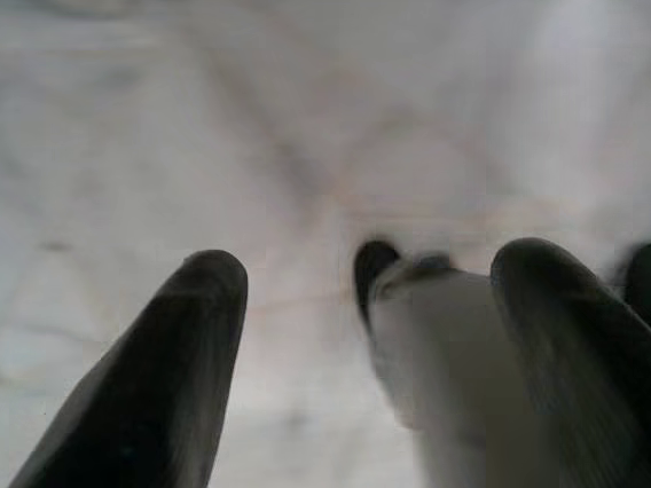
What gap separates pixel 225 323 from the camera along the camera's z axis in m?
0.08

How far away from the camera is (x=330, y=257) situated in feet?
2.00

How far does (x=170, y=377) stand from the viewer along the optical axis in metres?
0.06

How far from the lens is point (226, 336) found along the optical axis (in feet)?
0.27

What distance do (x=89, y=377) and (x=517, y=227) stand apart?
0.60m

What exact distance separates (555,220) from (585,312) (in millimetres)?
587

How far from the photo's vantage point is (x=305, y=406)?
629mm

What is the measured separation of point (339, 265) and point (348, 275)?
0.059ft

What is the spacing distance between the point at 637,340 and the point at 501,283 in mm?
36

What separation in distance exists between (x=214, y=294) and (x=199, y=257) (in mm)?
21

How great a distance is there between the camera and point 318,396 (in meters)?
0.62

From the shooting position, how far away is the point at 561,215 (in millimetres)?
597

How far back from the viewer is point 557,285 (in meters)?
0.08

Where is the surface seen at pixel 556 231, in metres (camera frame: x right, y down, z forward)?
(0.300, -0.016, 0.595)

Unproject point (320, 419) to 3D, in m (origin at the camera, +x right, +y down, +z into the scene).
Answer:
(-0.007, 0.238, 0.628)

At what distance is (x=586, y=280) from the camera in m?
0.08

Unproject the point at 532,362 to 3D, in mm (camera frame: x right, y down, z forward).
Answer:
(38, 22, 85)
